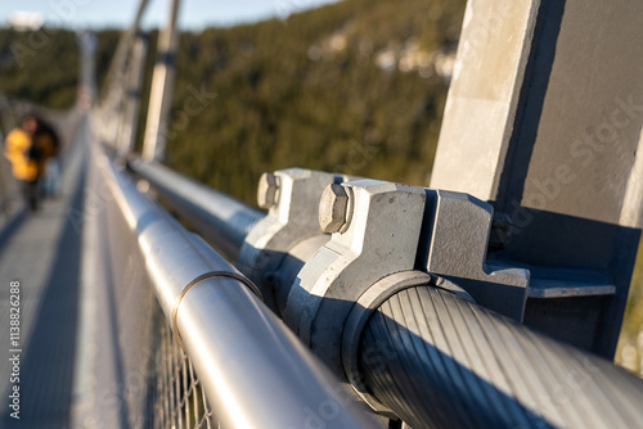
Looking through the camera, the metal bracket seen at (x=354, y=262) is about 0.62 m away.
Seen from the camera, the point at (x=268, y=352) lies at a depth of 0.48 m.
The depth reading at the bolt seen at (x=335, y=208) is 0.64 m.
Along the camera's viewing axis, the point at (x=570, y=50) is 0.85 m out.
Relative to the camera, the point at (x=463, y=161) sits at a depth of 0.87 m.
